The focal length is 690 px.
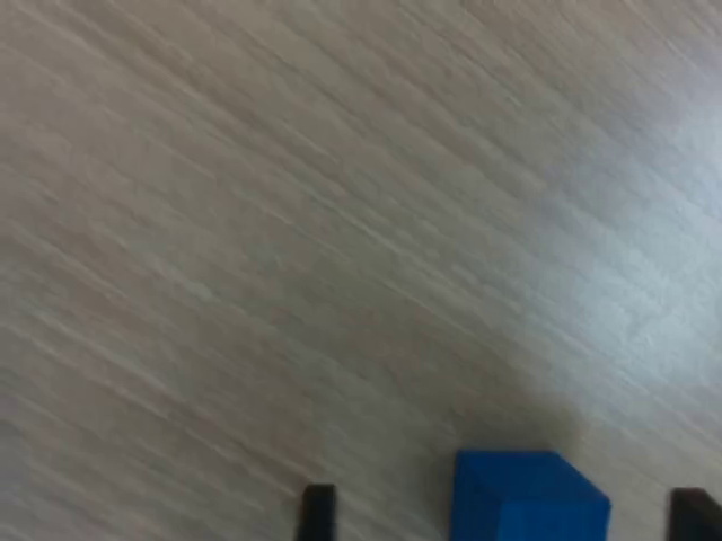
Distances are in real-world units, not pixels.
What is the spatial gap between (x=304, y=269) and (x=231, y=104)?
3.8cm

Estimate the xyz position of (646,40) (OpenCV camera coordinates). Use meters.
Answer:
(0.064, -0.052, 0.154)

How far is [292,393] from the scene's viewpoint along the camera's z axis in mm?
155

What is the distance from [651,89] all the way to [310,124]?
0.078 meters

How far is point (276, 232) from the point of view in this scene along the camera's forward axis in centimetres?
14.7

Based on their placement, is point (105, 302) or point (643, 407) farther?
point (643, 407)

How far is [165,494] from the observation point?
15.3cm

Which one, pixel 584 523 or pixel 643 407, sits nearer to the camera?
pixel 584 523

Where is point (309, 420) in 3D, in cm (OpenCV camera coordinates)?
(-1.1, 3.4, 15.6)

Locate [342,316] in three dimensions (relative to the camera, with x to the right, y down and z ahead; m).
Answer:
(-0.004, 0.010, 0.153)

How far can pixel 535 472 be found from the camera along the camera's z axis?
157 mm

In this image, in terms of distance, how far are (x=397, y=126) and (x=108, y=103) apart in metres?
0.058

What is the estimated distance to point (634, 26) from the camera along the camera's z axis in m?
0.153

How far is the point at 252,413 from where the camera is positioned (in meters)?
0.154

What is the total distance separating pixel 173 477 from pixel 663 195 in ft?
0.423

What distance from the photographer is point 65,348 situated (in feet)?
0.471

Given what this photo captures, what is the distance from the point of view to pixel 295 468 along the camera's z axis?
15.8cm

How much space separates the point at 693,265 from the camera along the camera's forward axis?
16.7cm

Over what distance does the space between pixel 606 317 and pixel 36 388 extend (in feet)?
0.420

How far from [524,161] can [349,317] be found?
52 mm
